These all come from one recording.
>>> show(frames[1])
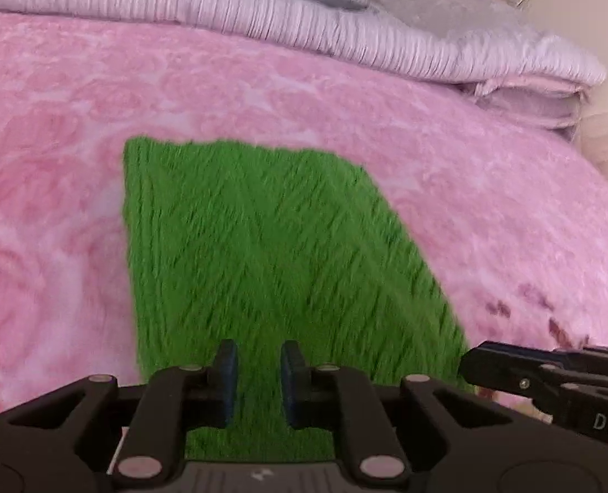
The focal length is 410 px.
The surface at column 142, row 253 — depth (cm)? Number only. 21.3
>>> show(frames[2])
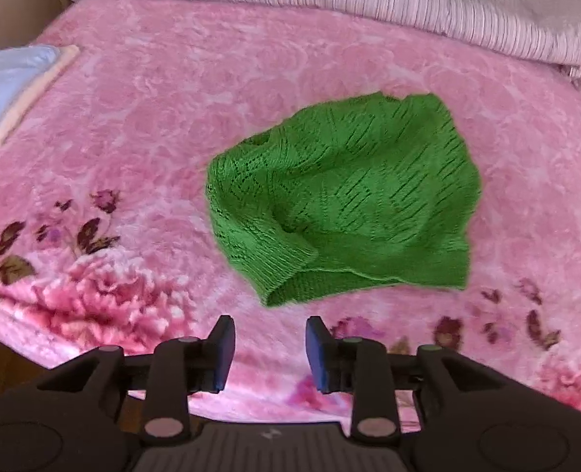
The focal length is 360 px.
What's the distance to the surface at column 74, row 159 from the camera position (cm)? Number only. 50.8
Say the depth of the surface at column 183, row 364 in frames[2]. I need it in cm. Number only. 8.7
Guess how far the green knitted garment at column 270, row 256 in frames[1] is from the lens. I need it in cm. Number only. 23.0
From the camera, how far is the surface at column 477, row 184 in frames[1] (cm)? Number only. 58.3
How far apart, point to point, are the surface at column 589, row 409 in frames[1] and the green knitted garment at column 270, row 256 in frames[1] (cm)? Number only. 17.5
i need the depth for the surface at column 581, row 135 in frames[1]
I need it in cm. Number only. 106.5
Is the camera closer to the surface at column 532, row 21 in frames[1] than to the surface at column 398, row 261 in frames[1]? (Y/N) N
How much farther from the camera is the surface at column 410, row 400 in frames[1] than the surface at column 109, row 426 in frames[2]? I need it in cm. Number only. 3.2
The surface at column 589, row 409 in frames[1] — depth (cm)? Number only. 11.1
